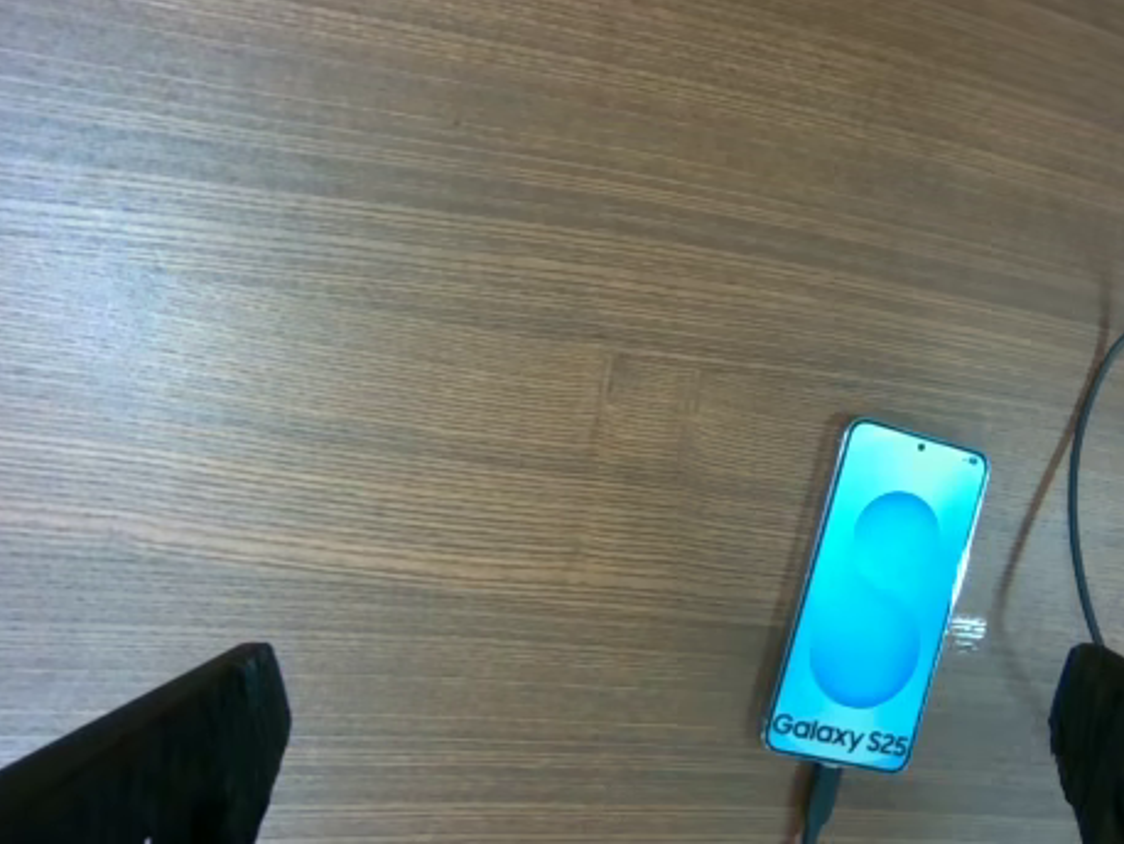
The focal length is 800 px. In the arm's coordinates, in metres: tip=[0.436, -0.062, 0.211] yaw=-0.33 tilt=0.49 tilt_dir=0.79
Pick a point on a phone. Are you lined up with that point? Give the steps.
Phone: pixel (904, 504)
Spot straight below the gripper: (545, 479)
Offset right in the picture ≈ 0.152 m
Offset up in the picture ≈ -0.011 m
Picture right, in the arm's axes = (cos(yaw), sin(yaw)) = (cos(-0.33), sin(-0.33)) = (0.946, -0.324)
Picture up, in the arm's axes = (-sin(yaw), cos(yaw)) = (0.324, 0.946)
Move = offset right × picture right + offset up × picture up = 0.152 × (0.946, -0.324) + (-0.011) × (0.324, 0.946) = (0.140, -0.060) m
Target = tip + move = (0.436, -0.062) + (0.140, -0.060) = (0.576, -0.122) m
Length of the move = √(0.140² + (-0.060)²) = 0.152 m
Lined up (within 0.02 m)? 0.152 ≥ 0.02, so no
